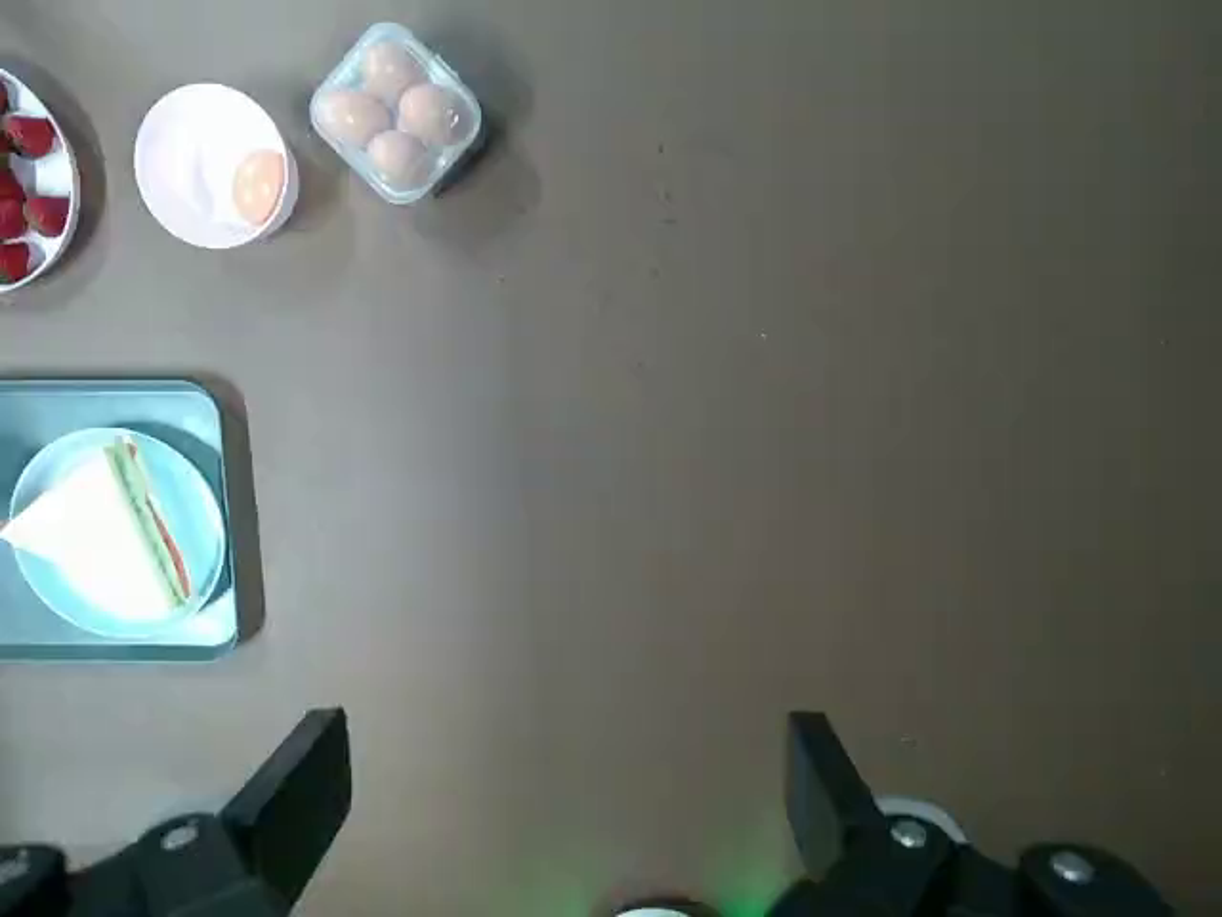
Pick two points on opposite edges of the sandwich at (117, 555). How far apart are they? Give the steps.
Physical size ≈ 13.3 cm
Edges: (62, 482), (161, 615)
Size in the image = √((161 - 62)² + (615 - 482)²) = 166 px
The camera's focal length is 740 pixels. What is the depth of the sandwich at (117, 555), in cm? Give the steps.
Depth = focal length · physical size / size in the image = 740 · 13.3 / 166 = 59.3 cm
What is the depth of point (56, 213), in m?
0.59
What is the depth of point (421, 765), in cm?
68.0
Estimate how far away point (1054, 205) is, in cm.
58.0
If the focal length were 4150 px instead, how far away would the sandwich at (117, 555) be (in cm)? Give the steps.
Depth = focal length · physical size / size in the image = 4150 · 13.3 / 166 = 332.5 cm
